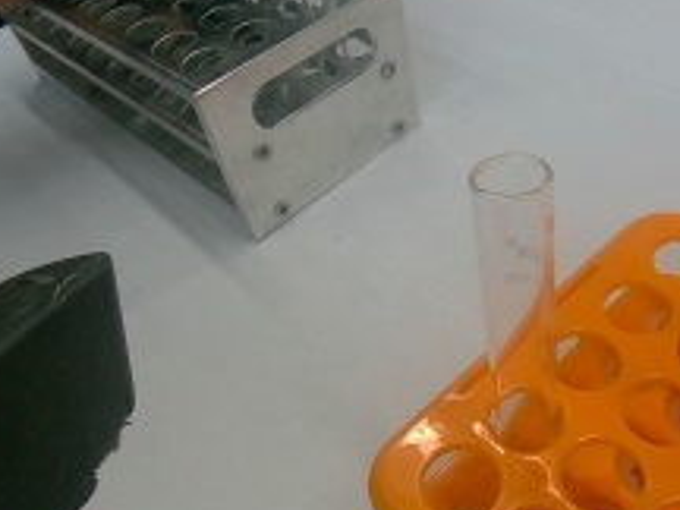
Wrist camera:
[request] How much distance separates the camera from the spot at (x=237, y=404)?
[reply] approx. 9.6in
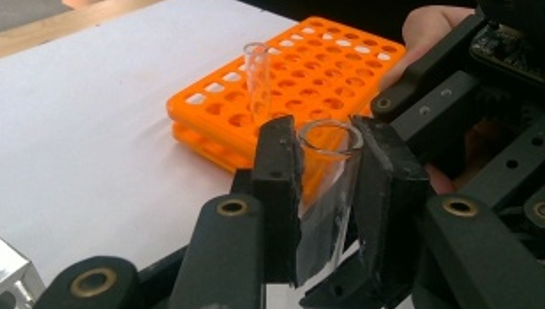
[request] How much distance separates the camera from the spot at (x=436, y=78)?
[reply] approx. 5.3in
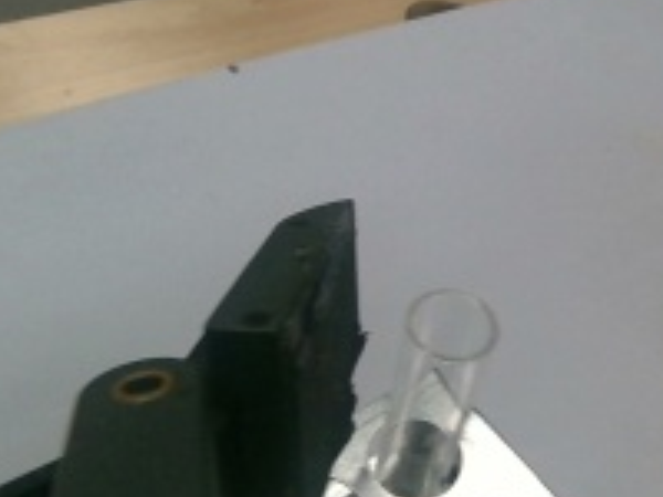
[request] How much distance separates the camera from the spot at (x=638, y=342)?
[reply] approx. 9.9in
